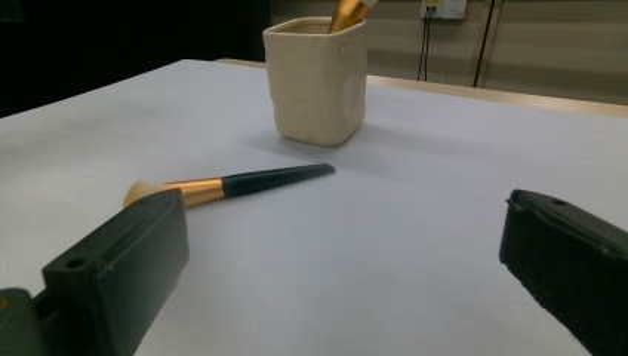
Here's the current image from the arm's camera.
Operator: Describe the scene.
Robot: A brush with a dark handle and a gold band lies on a white table, between two dark gripper fingers. Behind it stands a cream cup with another gold-coloured item sticking out of the top. In the background there is a wall with a socket and hanging cables.
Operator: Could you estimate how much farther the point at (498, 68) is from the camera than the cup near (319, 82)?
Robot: Roughly 41.0 inches.
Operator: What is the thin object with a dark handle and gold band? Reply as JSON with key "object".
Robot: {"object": "brush"}
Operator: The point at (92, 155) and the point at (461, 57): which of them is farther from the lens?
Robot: Probably the point at (461, 57).
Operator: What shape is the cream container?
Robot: It is a squarish, upright container with rounded corners and an open top.
